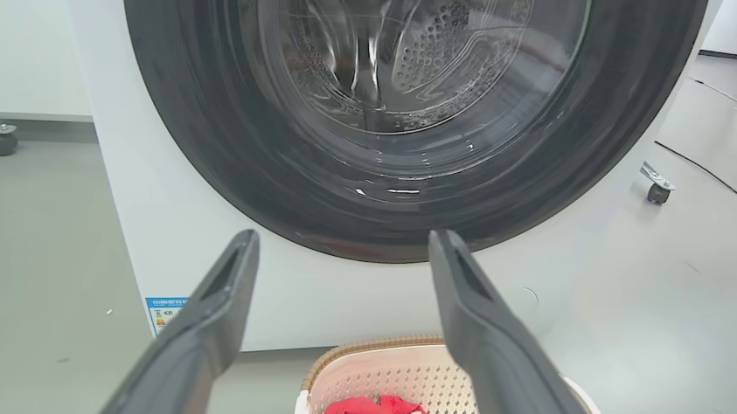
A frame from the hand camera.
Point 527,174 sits 47 centimeters from the camera.
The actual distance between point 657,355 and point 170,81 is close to 88 centimeters.
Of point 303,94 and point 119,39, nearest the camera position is point 119,39.
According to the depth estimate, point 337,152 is 45 centimeters from the camera.
